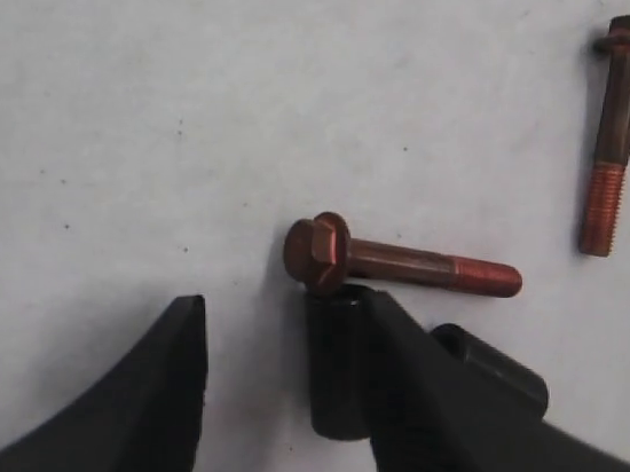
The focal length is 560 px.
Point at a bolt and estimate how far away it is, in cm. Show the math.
Position in the image: (622, 42)
Edge pixels: (603, 256), (622, 16)
Size in pixels = √((622 − 603)² + (256 − 16)²) = 241 px
Physical size ≈ 7.3 cm
Distance from the camera = focal length × physical size ÷ size in pixels = 560 × 7.3 ÷ 241 = 17.0 cm
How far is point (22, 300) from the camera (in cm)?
12.1
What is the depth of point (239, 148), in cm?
13.8
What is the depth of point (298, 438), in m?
0.146
